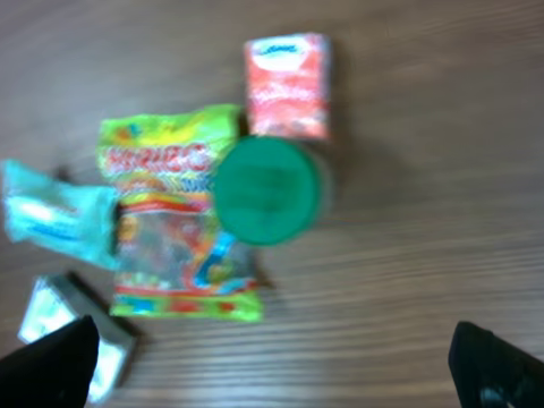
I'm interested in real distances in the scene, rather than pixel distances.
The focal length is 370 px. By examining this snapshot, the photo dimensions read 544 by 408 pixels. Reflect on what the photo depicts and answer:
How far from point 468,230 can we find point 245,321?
190 millimetres

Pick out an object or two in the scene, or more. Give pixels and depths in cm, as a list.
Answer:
- red carton [287, 84]: 25.8 cm
- green-lidded tub [268, 188]: 21.3 cm

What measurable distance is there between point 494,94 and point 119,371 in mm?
391

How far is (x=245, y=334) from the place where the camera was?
317 mm

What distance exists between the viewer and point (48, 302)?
1.134 feet

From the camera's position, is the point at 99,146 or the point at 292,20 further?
the point at 99,146

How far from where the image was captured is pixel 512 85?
0.246 meters

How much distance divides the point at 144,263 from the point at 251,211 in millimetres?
132

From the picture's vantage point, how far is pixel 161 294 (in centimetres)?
30.2

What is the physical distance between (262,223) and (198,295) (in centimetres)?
11.0

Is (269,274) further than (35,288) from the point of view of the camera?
No

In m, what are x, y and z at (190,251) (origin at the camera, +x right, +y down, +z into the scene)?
(-0.063, 0.037, 0.288)

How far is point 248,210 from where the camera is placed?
21.7 cm

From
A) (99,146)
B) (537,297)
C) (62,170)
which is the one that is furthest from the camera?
(62,170)

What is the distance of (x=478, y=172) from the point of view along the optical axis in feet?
0.839

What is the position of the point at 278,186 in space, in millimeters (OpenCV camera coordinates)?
(4, -10, 211)

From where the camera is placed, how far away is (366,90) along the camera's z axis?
27.3 cm

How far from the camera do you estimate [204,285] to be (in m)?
0.283
